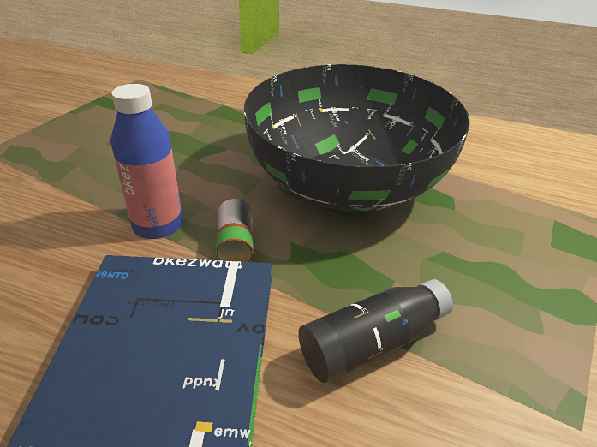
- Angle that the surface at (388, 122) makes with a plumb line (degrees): 38
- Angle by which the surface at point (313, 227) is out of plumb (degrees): 90
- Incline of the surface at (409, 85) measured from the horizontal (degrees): 86
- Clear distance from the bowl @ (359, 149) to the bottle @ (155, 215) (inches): 2.9
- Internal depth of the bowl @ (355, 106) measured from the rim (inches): 3.4
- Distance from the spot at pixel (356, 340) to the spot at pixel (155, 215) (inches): 8.9
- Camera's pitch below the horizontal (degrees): 40
